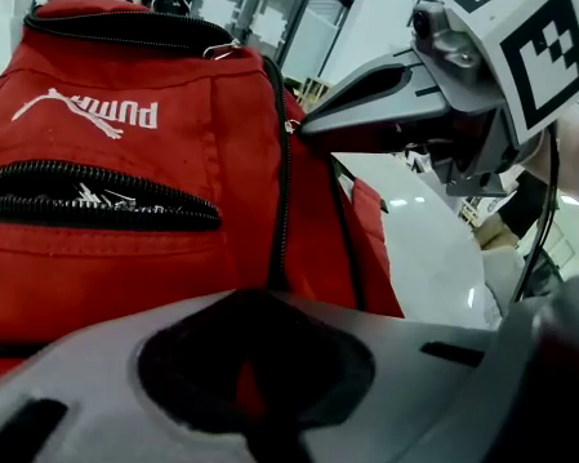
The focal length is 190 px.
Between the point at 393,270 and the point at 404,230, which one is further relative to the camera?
the point at 404,230

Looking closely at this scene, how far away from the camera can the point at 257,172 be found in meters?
0.118

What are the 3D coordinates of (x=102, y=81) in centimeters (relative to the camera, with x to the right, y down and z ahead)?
(-13.7, -10.9, 7.5)

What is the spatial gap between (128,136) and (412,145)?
0.600 feet

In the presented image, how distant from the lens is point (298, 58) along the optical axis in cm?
261.3

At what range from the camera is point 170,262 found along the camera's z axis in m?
0.097

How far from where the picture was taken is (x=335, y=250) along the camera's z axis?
14.6 cm

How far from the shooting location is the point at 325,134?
127 mm

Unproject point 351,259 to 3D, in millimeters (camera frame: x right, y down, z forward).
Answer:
(46, 22, 150)

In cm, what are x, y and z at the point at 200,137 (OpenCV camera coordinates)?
(-5.7, -6.2, 10.9)

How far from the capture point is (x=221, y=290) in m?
0.109

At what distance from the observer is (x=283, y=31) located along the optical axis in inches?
82.63

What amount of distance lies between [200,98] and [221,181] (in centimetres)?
6.4

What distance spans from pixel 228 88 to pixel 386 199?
0.355 meters

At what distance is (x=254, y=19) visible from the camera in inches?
69.85

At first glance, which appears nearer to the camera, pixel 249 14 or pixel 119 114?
pixel 119 114

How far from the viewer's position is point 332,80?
293.6 cm

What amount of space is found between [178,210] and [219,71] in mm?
108

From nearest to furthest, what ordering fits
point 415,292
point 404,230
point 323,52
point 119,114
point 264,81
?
point 119,114
point 264,81
point 415,292
point 404,230
point 323,52

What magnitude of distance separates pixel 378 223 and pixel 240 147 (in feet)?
0.741

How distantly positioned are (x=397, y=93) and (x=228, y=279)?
151 mm

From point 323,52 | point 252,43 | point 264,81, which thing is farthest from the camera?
point 323,52

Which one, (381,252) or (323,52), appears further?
(323,52)
